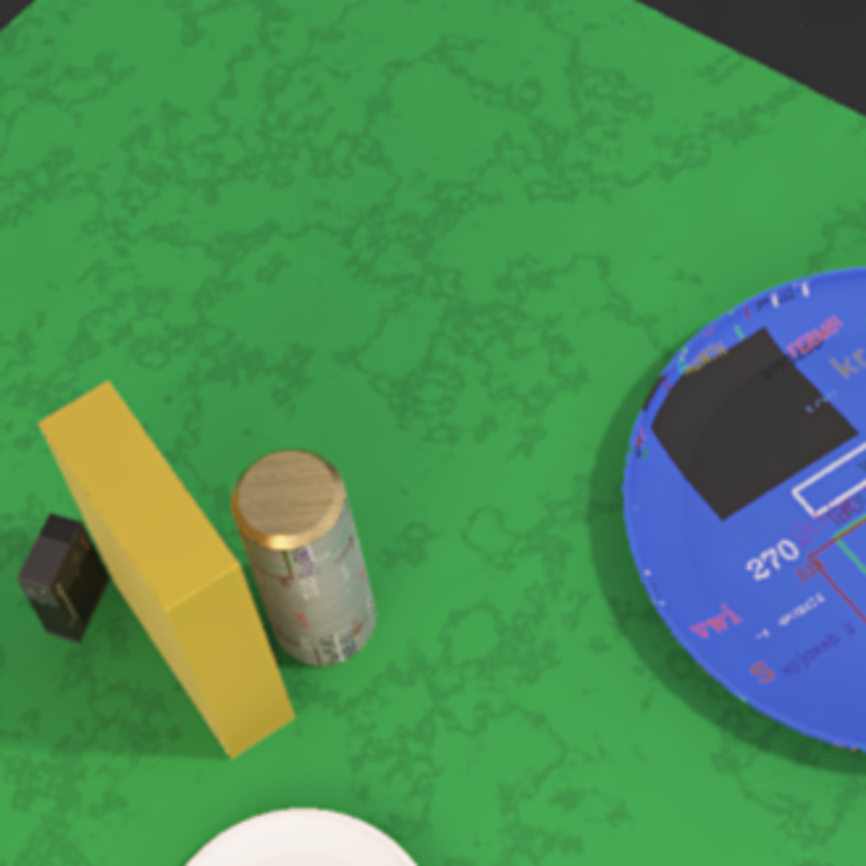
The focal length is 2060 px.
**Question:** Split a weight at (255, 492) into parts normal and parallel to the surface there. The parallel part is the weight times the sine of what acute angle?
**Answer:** roughly 1 deg

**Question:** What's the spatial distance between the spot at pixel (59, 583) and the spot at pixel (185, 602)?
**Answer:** roughly 15 cm

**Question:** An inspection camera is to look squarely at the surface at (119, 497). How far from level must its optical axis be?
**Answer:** roughly 90 deg

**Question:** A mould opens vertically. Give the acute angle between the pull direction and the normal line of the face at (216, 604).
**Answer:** roughly 90 deg

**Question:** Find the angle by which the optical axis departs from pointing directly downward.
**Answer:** roughly 31 deg

